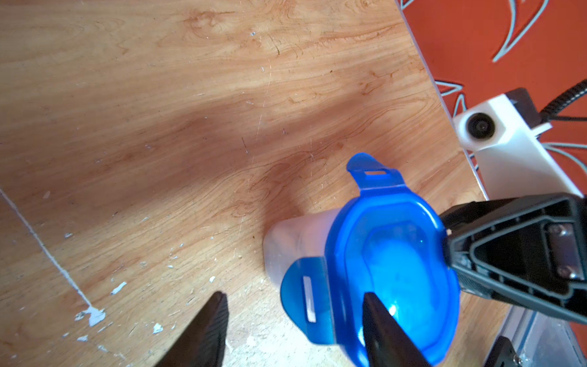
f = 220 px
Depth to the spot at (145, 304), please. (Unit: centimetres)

Its depth is about 18.2 centimetres.

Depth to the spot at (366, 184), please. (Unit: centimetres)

Its depth is about 12.6 centimetres.

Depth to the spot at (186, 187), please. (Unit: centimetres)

Its depth is about 20.8 centimetres.

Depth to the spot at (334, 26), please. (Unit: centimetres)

Its depth is about 32.5 centimetres.

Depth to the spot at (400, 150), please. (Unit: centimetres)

Its depth is about 33.6 centimetres.

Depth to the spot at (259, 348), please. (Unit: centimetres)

Its depth is about 21.0 centimetres.

